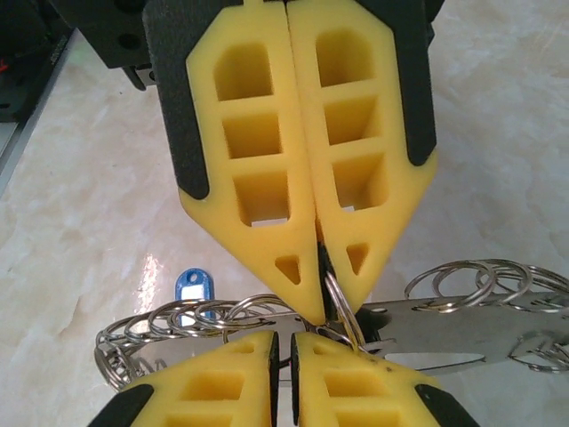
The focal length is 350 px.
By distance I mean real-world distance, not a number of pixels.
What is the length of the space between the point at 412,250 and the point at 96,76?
1.066 ft

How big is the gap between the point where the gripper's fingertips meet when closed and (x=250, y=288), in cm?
12.6

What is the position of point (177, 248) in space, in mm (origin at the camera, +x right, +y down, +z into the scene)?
(-72, 21, 235)

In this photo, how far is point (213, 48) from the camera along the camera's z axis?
6.3 centimetres

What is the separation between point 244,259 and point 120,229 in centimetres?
20.6

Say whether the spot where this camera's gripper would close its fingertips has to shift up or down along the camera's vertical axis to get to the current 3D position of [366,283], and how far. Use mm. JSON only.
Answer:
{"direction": "up", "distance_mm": 22}

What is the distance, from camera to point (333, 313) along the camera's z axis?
7.1cm

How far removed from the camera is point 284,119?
65mm

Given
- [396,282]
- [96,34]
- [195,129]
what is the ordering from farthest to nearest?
[396,282] > [96,34] > [195,129]

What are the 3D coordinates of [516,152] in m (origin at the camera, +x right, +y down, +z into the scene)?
(0.178, -0.050, 0.265)

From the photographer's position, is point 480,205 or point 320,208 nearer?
point 320,208

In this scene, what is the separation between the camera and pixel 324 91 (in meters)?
0.065

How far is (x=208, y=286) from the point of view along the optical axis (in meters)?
0.217

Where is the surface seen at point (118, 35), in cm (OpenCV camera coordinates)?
(-4.4, -4.8, 9.1)

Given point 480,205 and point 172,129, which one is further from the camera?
point 480,205

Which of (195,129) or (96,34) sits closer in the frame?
(195,129)

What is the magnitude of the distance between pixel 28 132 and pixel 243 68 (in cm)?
31.6

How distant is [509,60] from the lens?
0.321 metres

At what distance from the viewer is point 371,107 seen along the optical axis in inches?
2.70

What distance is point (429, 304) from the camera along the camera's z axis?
10.2 centimetres

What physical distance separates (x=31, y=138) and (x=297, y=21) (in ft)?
1.043

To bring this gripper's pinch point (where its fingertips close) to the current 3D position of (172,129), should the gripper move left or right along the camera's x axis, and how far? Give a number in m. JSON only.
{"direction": "left", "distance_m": 0.021}

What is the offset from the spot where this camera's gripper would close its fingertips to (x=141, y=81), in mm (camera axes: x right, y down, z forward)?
(-49, -82, 25)

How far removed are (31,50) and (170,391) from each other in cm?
40.4

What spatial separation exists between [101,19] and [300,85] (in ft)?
0.184

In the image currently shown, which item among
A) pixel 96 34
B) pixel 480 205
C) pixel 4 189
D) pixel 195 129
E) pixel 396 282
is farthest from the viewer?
pixel 4 189

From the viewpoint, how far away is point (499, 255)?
0.223 meters
